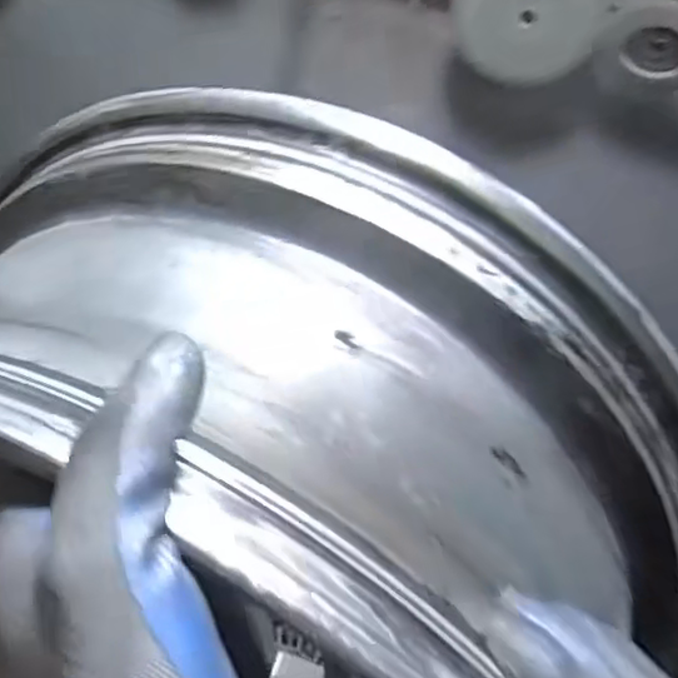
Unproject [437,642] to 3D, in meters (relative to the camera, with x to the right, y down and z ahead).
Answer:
(0.028, 0.089, 0.251)

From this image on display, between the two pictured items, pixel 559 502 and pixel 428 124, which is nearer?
pixel 559 502

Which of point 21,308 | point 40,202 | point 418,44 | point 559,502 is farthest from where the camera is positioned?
point 418,44

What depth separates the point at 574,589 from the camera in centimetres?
34.0

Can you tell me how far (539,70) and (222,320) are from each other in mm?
511

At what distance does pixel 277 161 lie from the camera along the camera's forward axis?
14.80 inches

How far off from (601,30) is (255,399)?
0.548 meters

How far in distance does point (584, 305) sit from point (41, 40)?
2.108 feet

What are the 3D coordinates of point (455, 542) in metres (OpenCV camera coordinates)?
(0.040, 0.071, 0.298)

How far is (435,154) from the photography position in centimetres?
38.2

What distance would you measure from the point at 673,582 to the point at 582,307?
145 millimetres

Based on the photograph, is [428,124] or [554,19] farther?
[428,124]

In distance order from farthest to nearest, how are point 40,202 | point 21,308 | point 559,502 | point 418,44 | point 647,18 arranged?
point 418,44 > point 647,18 > point 40,202 > point 559,502 > point 21,308

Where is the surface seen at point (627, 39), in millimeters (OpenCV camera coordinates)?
(240, -253, 684)

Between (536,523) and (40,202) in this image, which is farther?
(40,202)

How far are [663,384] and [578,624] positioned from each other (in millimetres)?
150

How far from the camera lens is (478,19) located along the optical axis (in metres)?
0.705

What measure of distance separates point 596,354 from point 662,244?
560mm

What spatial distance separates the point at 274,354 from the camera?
0.315 meters

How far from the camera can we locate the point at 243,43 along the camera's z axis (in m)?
0.784

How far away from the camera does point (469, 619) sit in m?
0.275

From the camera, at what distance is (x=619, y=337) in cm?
39.0

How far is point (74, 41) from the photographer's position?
78.2 cm
